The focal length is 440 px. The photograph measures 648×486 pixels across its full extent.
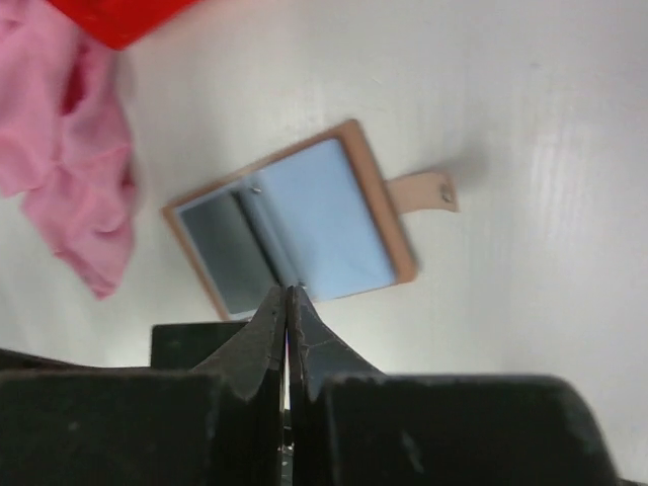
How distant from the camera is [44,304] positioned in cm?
41.6

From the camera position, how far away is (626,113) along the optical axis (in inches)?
8.43

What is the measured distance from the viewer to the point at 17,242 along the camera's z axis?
0.393 meters

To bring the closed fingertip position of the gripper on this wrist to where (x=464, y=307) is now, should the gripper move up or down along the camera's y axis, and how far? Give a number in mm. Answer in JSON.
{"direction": "down", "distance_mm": 22}

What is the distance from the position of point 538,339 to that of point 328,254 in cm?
13.6

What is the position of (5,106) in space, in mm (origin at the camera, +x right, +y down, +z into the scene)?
(-218, -94, 282)

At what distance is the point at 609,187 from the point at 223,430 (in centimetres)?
24.7

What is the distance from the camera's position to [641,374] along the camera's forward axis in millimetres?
260

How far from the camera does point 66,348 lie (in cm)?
43.3

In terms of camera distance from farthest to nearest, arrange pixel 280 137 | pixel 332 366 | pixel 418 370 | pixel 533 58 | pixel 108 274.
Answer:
pixel 108 274
pixel 418 370
pixel 280 137
pixel 533 58
pixel 332 366

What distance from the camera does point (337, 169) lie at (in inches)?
10.50

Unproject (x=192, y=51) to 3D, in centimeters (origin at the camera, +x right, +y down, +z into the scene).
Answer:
(-8.2, -11.9, 26.6)

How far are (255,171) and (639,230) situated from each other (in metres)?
0.214

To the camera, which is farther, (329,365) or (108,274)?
(108,274)

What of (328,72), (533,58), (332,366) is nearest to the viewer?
(332,366)

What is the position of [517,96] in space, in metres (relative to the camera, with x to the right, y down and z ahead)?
(0.096, -0.073, 0.224)

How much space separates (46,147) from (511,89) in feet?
1.011

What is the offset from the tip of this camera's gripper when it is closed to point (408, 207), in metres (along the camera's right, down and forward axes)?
(0.063, -0.039, 0.114)

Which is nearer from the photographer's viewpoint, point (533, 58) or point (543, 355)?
point (533, 58)

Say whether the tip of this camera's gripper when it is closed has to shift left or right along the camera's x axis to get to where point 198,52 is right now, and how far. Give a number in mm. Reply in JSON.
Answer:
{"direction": "left", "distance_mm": 64}

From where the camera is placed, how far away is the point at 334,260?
0.292 metres

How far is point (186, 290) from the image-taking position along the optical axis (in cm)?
34.6

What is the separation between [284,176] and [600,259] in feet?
0.603

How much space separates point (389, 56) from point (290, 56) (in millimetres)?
57

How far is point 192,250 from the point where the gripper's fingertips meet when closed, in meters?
0.188

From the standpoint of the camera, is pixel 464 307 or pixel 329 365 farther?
pixel 464 307

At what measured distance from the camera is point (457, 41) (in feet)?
0.729
